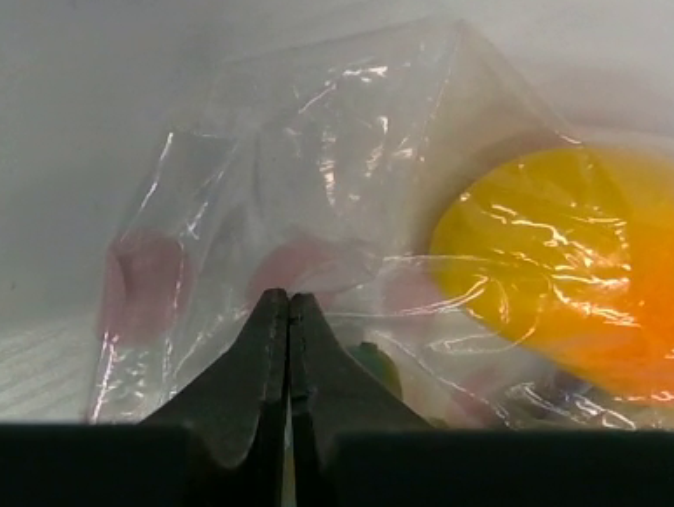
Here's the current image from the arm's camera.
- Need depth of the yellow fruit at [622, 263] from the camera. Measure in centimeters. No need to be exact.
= 17
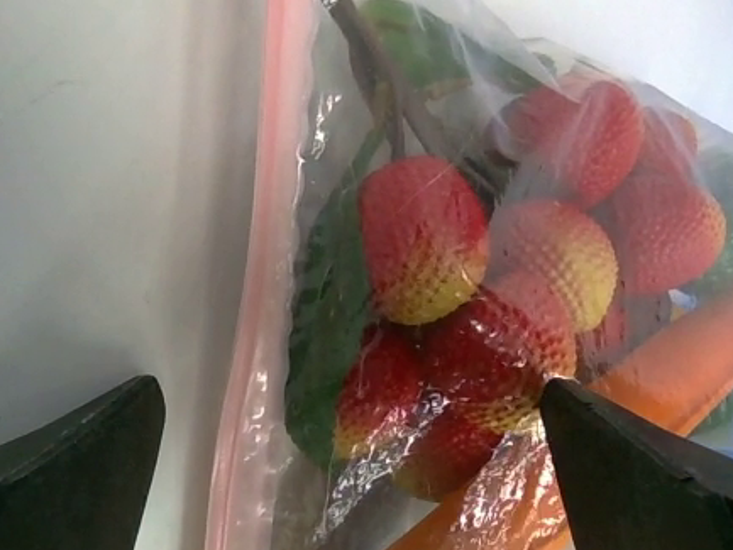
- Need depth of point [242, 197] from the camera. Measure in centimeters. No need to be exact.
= 16
